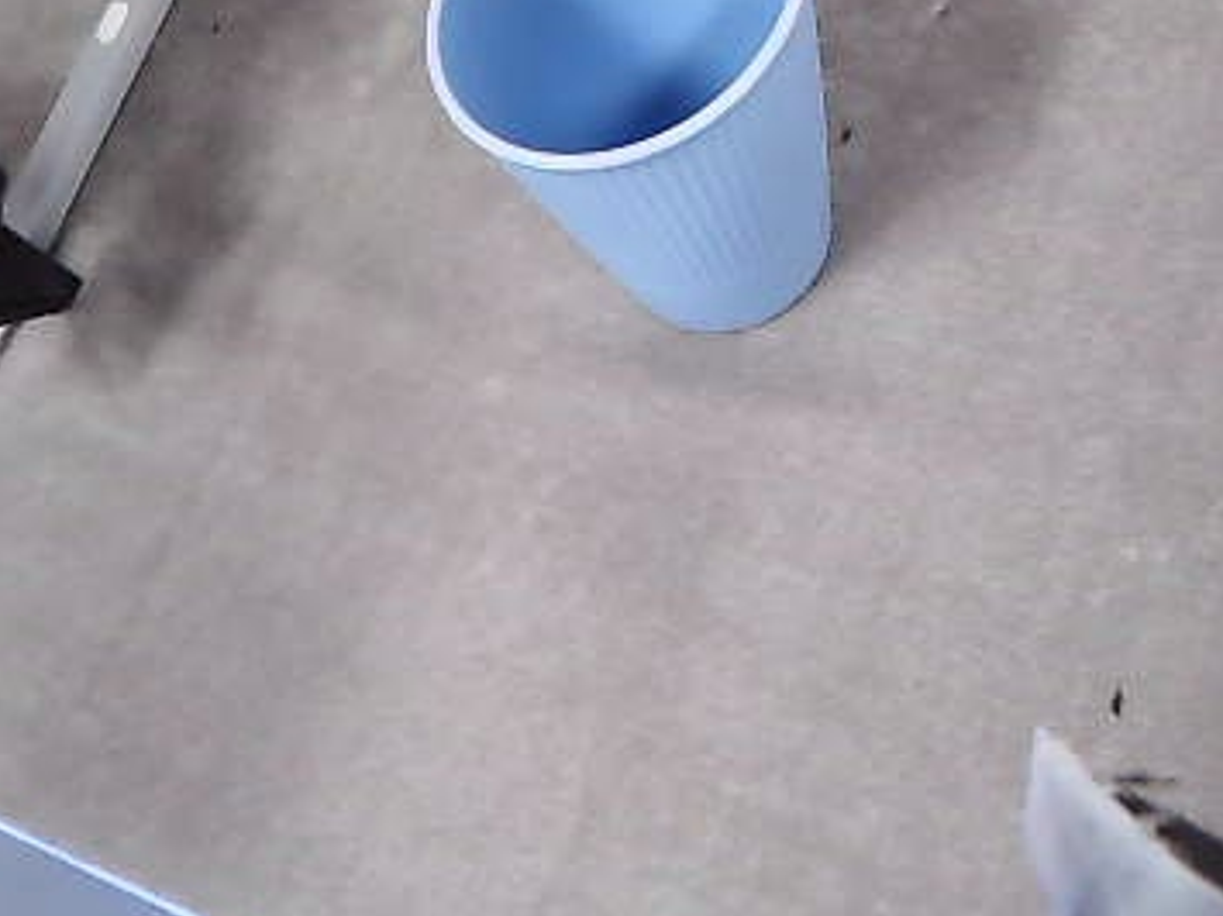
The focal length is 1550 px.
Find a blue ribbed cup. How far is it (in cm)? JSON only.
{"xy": [618, 32], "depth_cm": 38.0}
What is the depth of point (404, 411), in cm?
43.5
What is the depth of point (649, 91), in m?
0.399
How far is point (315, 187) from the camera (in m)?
0.472
